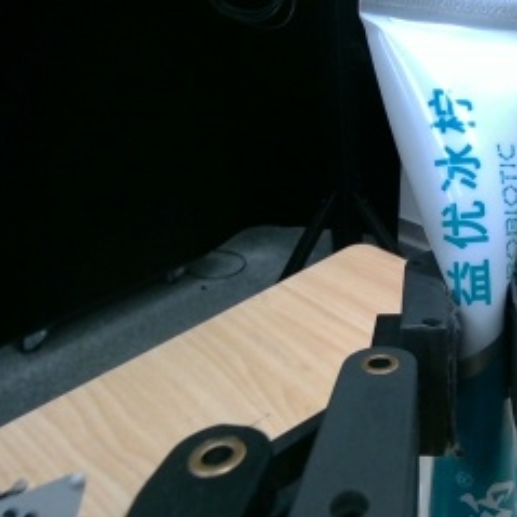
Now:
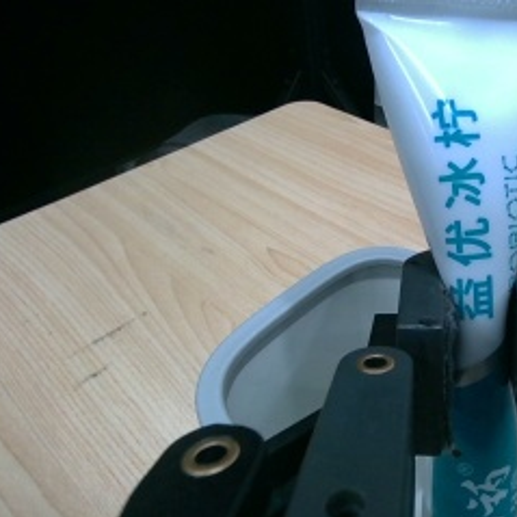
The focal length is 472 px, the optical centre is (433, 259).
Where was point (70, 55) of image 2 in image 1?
[149, 183]
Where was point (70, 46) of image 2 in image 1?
[150, 176]
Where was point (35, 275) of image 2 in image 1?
[189, 385]
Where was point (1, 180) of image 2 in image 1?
[76, 286]
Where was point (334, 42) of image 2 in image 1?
[366, 168]
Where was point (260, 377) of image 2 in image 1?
hidden
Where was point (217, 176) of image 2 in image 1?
[304, 308]
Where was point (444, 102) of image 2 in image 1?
moved
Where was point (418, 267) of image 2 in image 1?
on the gripper
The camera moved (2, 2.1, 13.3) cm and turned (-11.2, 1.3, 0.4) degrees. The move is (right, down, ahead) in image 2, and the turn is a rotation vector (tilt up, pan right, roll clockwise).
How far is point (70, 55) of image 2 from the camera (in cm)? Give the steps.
Match in image 1: (149, 183)
Lens distortion: small
With the camera's turn undone = (149, 183) rotated by (11.2, -1.3, -0.4) degrees = (118, 84)
Parallax in x = 118 - 70 = 48 px
Pixels from centre = 118 - 433 = -315 px
Depth = (focal length · move right - pixels from centre · move ahead) / parallax = (472 · 2 - (-315) · 13.3) / 48 = (944 - (-4189.5)) / 48 = 5133.5 / 48 = 106.9 cm
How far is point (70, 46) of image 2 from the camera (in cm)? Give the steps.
Match in image 1: (150, 176)
Lens distortion: small
With the camera's turn undone = (150, 176) rotated by (11.2, -1.3, -0.4) degrees = (118, 76)
Parallax in x = 118 - 70 = 48 px
Pixels from centre = 118 - 433 = -315 px
Depth = (focal length · move right - pixels from centre · move ahead) / parallax = (472 · 2 - (-315) · 13.3) / 48 = (944 - (-4189.5)) / 48 = 5133.5 / 48 = 106.9 cm
